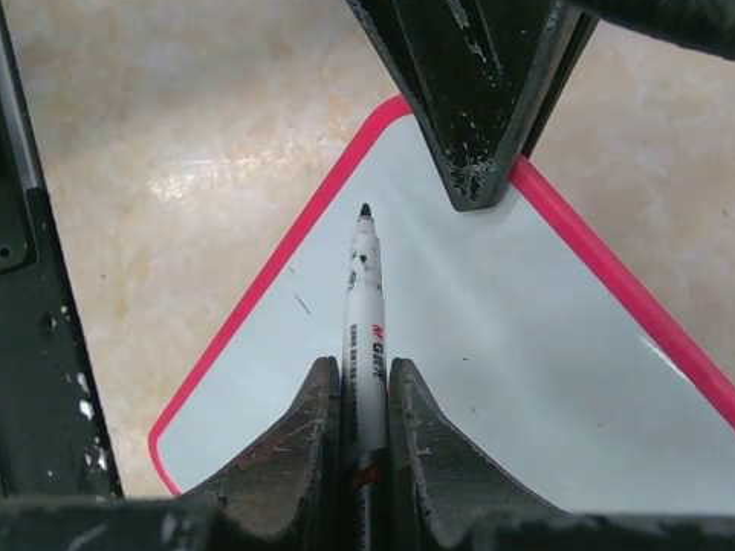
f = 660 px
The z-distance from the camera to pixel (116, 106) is 44 centimeters.
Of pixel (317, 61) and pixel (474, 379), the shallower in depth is pixel (474, 379).
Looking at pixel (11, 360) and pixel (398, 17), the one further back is pixel (11, 360).
